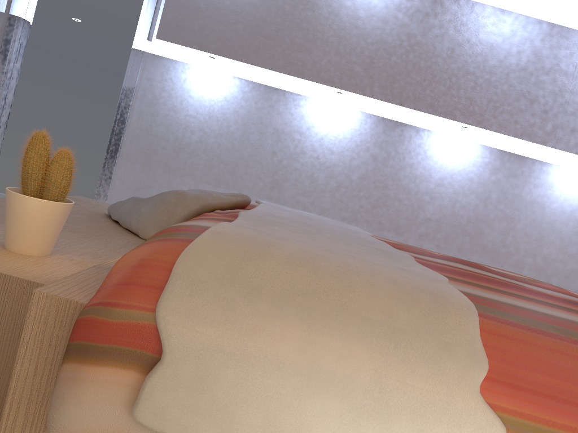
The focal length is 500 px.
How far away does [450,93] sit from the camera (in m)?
3.51

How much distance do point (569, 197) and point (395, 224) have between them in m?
1.33

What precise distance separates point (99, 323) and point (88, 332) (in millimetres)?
19

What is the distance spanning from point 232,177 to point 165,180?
0.51m

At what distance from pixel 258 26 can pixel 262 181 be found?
3.60 feet

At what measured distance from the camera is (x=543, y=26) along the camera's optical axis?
349 cm

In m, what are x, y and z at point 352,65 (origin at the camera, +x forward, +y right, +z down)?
(3.50, 0.44, -1.06)

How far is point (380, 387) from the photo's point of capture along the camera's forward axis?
0.69 meters

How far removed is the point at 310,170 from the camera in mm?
3760

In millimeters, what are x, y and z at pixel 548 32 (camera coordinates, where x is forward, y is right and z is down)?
(3493, 1814, -1286)

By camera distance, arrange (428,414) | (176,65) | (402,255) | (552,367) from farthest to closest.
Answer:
(176,65)
(402,255)
(552,367)
(428,414)

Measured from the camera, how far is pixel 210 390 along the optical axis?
0.66 m

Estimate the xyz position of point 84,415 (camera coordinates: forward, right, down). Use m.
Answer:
(0.68, -0.28, 0.27)

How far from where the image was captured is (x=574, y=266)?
3804 millimetres

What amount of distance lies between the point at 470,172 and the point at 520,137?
16.7 inches

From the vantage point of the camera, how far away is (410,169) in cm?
376

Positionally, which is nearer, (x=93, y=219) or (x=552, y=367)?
(x=552, y=367)

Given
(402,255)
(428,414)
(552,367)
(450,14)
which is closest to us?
(428,414)

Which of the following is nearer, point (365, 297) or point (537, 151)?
point (365, 297)

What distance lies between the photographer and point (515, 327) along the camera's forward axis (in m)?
0.81

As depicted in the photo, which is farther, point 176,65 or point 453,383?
point 176,65

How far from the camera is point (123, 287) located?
70 centimetres

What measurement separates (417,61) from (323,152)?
0.92 metres
